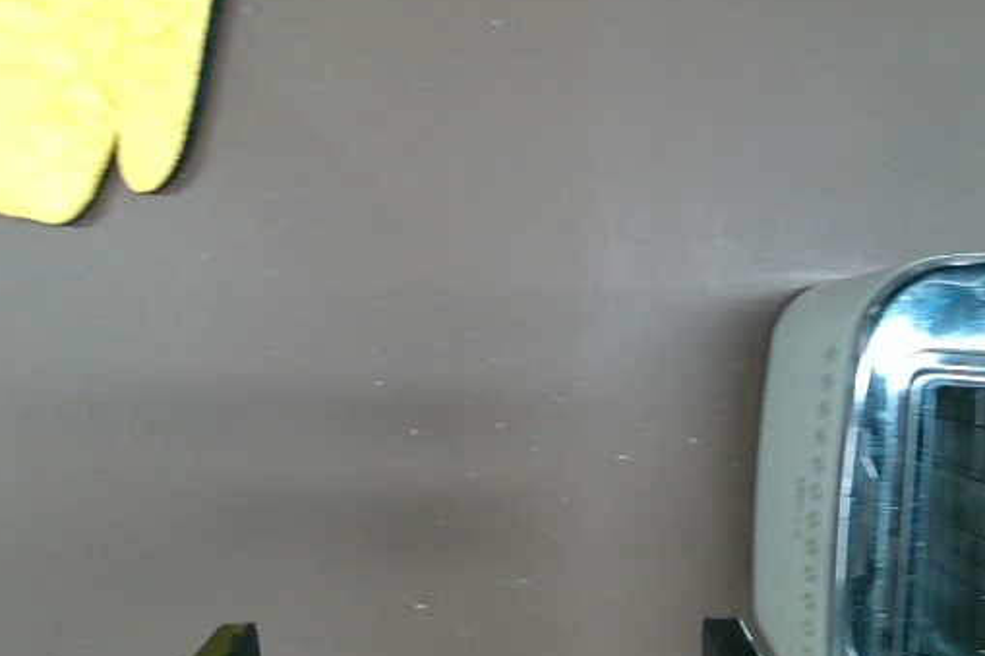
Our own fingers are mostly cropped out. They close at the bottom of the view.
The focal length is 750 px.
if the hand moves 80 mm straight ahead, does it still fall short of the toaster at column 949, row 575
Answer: Yep
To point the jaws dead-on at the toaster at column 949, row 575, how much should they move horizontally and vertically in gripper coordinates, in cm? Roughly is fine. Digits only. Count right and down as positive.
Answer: (+21, +6)
